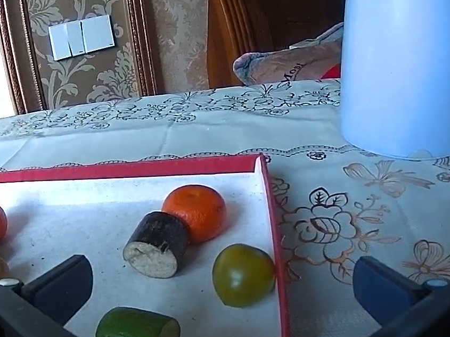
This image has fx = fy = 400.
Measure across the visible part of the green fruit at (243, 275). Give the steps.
Real size: about 3.4 cm
Edges: (243, 244), (243, 306)
Size in the image = 306 - 244 = 62 px
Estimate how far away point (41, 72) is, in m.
0.901
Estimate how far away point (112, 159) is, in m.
0.422
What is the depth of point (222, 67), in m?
1.240
